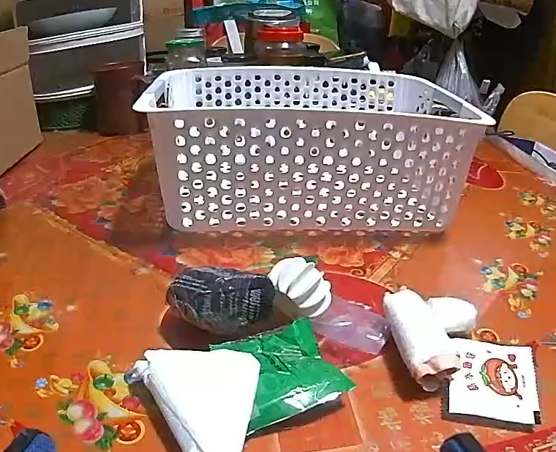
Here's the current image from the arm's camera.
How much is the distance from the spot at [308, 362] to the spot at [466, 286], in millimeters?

176 mm.

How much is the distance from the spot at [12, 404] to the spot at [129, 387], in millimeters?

80 mm.

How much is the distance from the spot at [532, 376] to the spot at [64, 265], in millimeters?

384 mm.

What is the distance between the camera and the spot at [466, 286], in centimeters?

36.0 cm.

